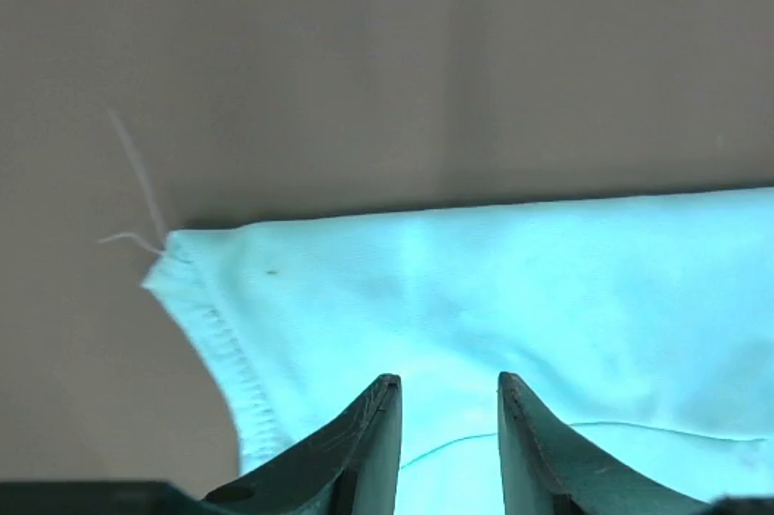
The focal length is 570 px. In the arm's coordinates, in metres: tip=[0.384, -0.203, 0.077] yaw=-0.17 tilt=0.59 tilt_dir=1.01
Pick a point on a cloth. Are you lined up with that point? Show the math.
Cloth: pixel (714, 335)
Spot straight below the gripper: (412, 323)
Offset right in the image ≈ 0.124 m
Offset up in the image ≈ -0.018 m
Image right, in the arm's axes = (cos(yaw), sin(yaw)) = (cos(-0.17), sin(-0.17)) = (0.986, -0.169)
Image up, in the arm's axes = (-sin(yaw), cos(yaw)) = (0.169, 0.986)
Move = offset right · image right + offset up · image up = 0.124 · (0.986, -0.169) + (-0.018) · (0.169, 0.986) = (0.119, -0.039) m
Target = tip + move = (0.384, -0.203) + (0.119, -0.039) = (0.503, -0.242) m
Distance to move = √(0.119² + (-0.039)²) = 0.125 m
Lined up (within 0.02 m)? 0.125 ≥ 0.02, so no
